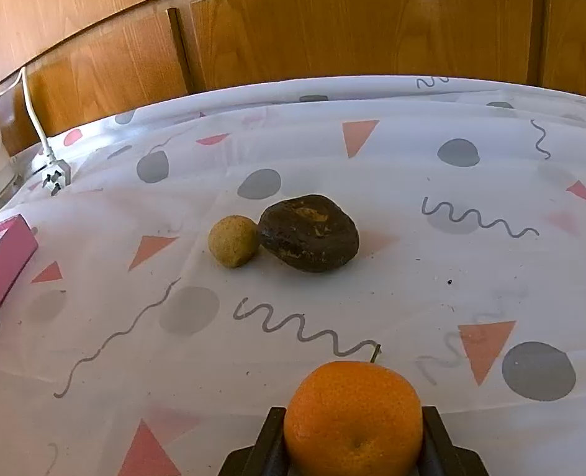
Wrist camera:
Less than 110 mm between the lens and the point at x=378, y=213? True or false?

False

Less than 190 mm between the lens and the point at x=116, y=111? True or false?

False

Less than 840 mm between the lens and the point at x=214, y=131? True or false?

True

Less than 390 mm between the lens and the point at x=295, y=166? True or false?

True

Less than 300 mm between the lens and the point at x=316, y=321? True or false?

True

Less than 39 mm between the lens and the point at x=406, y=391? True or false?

False

